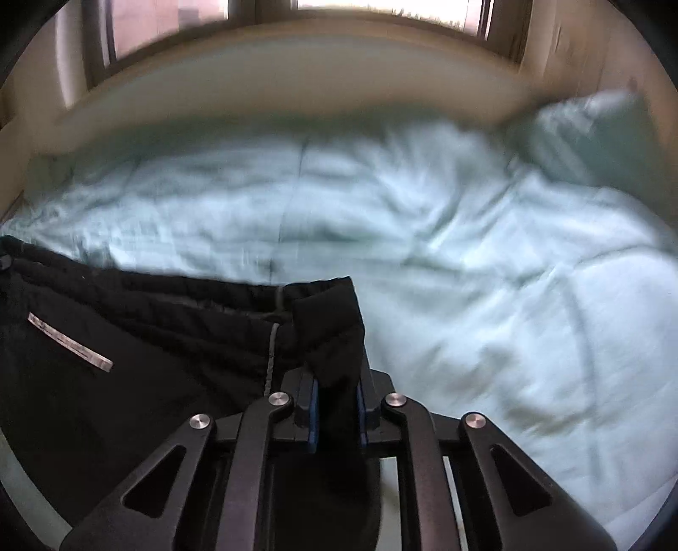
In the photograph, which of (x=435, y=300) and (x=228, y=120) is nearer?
(x=435, y=300)

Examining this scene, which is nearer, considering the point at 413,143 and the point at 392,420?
the point at 392,420

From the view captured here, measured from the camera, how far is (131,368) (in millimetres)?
169

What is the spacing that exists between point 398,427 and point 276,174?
0.355 meters

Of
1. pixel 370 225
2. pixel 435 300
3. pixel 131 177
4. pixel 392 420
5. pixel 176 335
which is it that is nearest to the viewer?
pixel 392 420

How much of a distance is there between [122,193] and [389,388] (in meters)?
0.531

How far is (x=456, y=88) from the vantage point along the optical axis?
1.191 feet

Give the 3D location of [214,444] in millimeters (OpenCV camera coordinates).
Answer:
(-35, 46, 58)

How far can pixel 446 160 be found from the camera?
34.2 cm

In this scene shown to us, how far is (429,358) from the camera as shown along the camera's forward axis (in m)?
0.211

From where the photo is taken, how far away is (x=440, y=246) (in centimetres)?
27.8

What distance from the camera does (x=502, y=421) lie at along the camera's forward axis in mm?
169

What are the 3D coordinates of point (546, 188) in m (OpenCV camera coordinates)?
(0.299, -0.136, 0.268)

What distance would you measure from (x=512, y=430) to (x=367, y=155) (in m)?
0.383

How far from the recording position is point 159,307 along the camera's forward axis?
0.663 feet

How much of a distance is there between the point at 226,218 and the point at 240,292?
129 mm

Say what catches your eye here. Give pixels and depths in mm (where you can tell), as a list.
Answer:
- pillow [593, 136]
- garment [127, 348]: 180 mm

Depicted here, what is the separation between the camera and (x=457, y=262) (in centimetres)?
26.5
